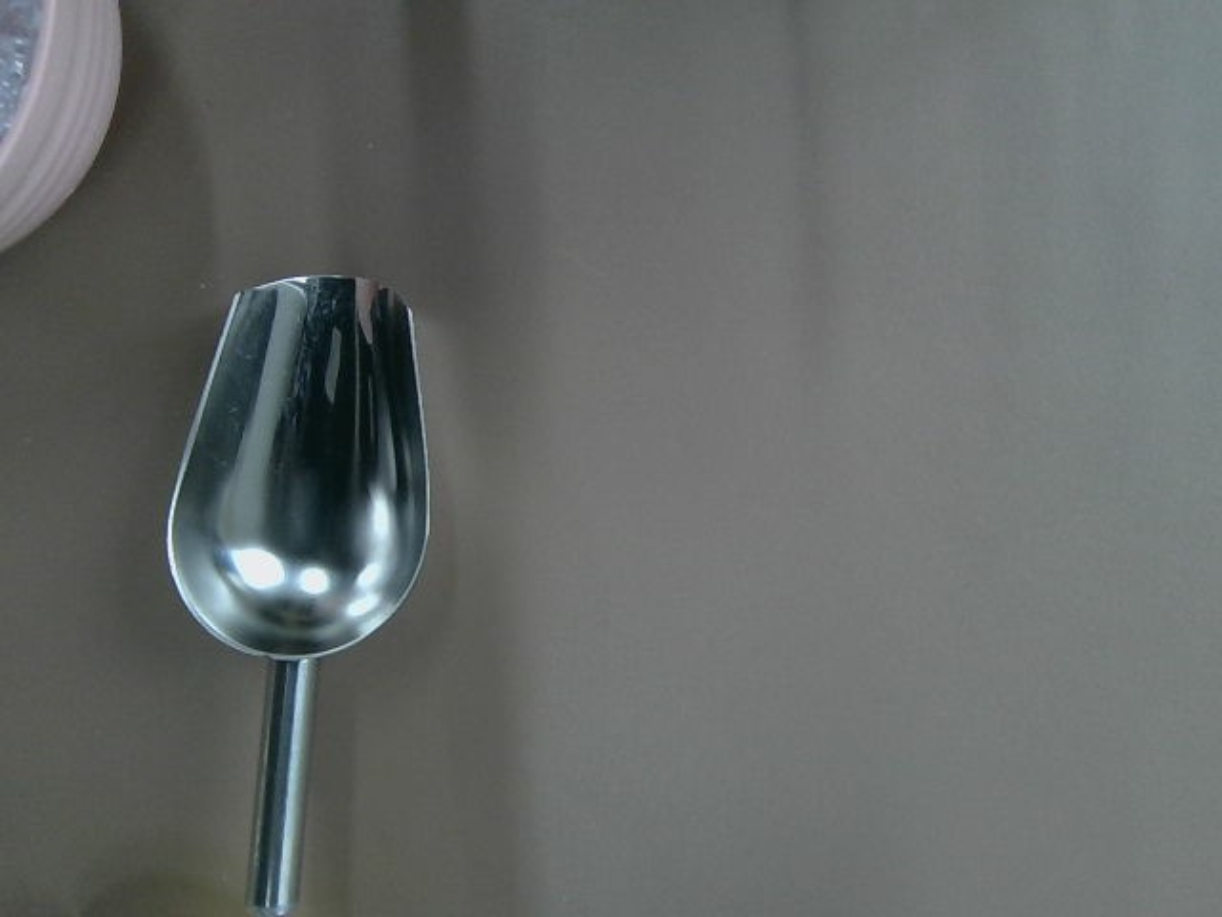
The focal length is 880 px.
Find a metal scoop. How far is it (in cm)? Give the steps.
Position in the image: (298, 511)
Opposite edges: (297, 277), (297, 875)
Size in pixels = 875 - 277 = 598 px
Actual size: about 23.1 cm
Depth = focal length * actual size / size in pixels = 880 * 23.1 / 598 = 34.0 cm
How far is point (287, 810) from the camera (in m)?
0.332
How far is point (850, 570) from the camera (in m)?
0.367
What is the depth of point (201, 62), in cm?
35.6
